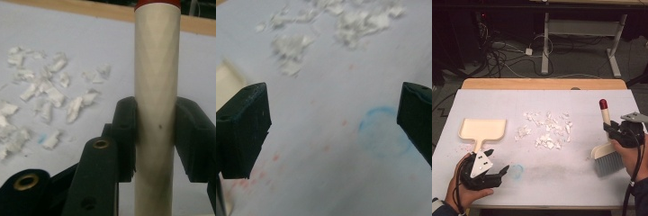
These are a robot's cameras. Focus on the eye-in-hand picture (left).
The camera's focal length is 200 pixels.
Q1. please estimate depth for the cream red-capped brush handle at pixel x=156, y=90
Give it in centimeters. Answer in JSON.
A1. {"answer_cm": 9.0}

Q2. Using depth, how far is point x=104, y=35 from the cream red-capped brush handle at pixel x=156, y=90 in centimeters? Answer in JSON.
A2. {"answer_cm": 29.3}

Q3. What distance is point x=183, y=120 from the camera at in centimeters? Answer in JSON.
A3. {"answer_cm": 8.4}

Q4. How much deeper does point x=51, y=104 sit in the image than point x=20, y=148 in centimeters? Answer in JSON.
A4. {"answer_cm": 3.5}

Q5. How far into the scene is point x=89, y=124, counting from the camera in centimeters? Answer in JSON.
A5. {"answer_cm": 23.8}

Q6. how far apart point x=196, y=128 and point x=89, y=124
Give it in centimeters. Answer in JSON.
A6. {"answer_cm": 17.6}

Q7. Next: point x=134, y=107 or point x=104, y=35, which is closer to the camera? Answer in JSON.
A7. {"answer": "point x=134, y=107"}

